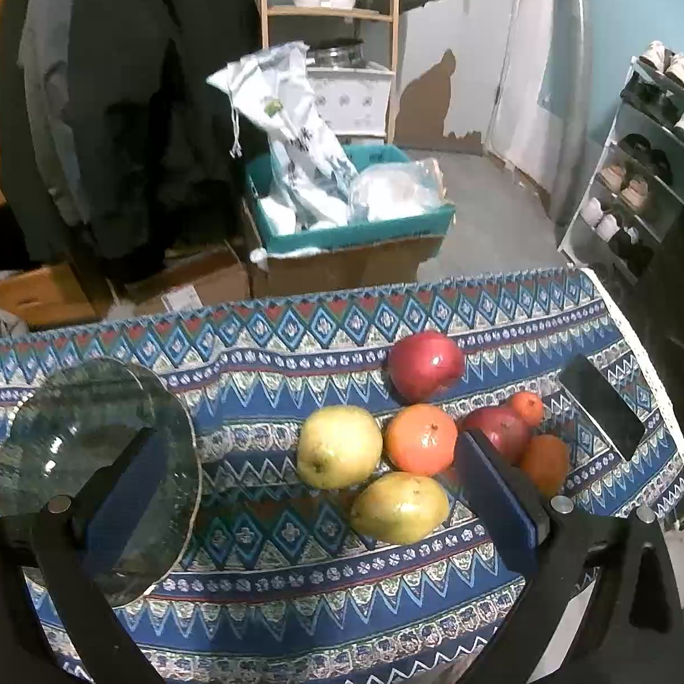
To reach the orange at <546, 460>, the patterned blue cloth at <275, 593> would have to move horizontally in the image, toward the right.
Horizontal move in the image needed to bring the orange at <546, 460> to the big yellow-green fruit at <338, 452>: left.
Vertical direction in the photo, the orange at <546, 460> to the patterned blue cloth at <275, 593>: down.
